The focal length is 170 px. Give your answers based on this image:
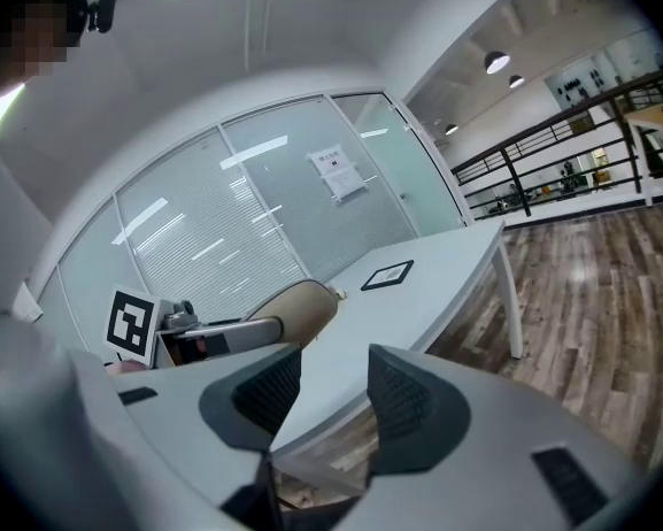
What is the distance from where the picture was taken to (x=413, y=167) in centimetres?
168.1

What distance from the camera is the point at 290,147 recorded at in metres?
1.26

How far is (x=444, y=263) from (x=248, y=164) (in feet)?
4.72

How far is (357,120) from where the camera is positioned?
59.23 inches

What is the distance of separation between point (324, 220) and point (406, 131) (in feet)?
5.45

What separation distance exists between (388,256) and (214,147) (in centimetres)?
156.9

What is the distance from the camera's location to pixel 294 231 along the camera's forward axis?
125.7 centimetres

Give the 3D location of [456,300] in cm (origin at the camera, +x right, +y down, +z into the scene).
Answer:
(29.6, 8.4, 35.5)

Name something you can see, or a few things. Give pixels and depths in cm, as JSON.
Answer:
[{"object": "case", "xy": [294, 308], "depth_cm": 20.0}]

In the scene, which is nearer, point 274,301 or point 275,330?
point 275,330

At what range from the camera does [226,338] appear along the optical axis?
0.471ft

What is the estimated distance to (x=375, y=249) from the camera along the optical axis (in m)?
1.36

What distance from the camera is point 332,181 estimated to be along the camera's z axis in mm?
1349

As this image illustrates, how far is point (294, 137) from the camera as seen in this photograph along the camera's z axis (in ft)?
4.18

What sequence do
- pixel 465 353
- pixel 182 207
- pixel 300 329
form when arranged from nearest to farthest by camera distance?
pixel 300 329
pixel 465 353
pixel 182 207

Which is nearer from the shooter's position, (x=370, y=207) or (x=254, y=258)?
(x=254, y=258)

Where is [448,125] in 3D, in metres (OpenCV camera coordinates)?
(3.517, -4.176, 3.725)

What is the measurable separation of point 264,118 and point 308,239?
3.880 ft
